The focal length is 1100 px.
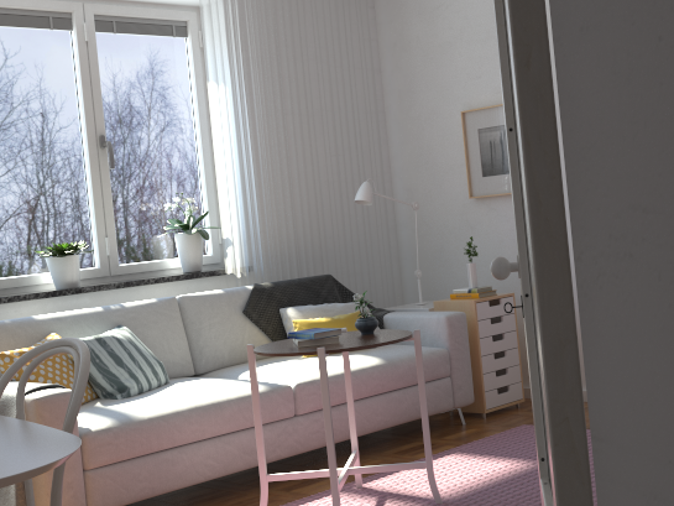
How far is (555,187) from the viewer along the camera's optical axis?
0.59 m

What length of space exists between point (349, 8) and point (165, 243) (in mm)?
1879

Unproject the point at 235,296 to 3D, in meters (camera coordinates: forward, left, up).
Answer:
(5.75, 0.52, -0.22)

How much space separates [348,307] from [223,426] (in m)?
1.43

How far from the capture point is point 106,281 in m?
5.90

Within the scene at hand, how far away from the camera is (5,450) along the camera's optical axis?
2033mm

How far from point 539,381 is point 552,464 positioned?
401 mm

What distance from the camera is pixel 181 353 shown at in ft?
17.8

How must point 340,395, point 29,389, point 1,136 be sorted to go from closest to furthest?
point 29,389
point 340,395
point 1,136

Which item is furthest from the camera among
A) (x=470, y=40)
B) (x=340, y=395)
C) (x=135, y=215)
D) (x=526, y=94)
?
(x=470, y=40)

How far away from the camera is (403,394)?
5.42m

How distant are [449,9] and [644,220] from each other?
6.20 m

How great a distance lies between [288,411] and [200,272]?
133 centimetres

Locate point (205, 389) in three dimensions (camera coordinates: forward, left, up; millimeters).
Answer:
(4869, 570, -595)

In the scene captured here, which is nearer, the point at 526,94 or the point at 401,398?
the point at 526,94

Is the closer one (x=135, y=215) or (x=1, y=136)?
(x=1, y=136)

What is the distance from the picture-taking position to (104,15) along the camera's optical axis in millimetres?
5973

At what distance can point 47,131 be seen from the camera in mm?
5748

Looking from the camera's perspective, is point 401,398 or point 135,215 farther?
point 135,215

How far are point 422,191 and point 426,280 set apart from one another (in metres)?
0.56

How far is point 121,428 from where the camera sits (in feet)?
14.3

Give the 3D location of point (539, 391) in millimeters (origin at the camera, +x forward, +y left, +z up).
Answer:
(984, -184, -125)

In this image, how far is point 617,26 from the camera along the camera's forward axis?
1.81 ft
